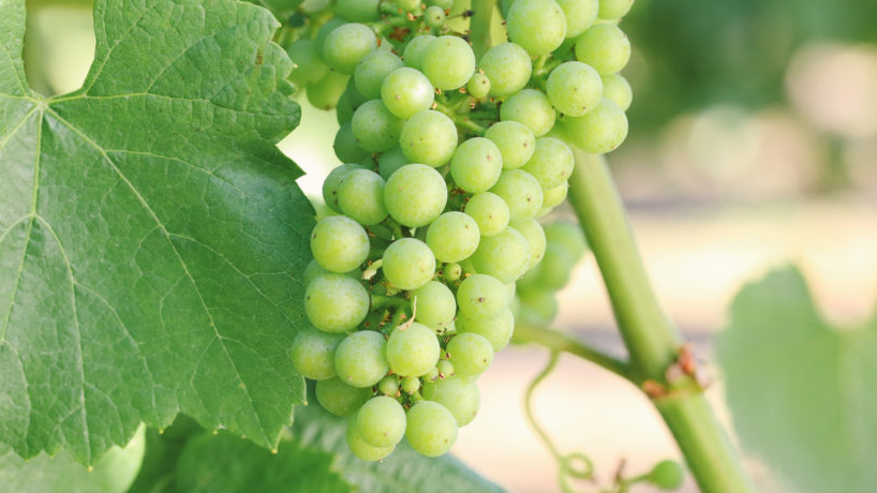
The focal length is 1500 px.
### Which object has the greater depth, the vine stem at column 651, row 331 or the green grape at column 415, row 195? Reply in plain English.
I think the vine stem.

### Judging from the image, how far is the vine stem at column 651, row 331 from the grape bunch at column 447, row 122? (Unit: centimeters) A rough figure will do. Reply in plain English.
Roughly 10 centimeters in a straight line.

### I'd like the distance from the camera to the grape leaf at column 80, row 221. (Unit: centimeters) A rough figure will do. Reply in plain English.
Estimated at 32 centimeters.

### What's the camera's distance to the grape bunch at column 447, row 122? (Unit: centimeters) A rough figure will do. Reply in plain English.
It's 29 centimeters away.

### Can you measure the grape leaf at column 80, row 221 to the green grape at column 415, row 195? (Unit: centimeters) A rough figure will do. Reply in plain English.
Just about 8 centimeters.

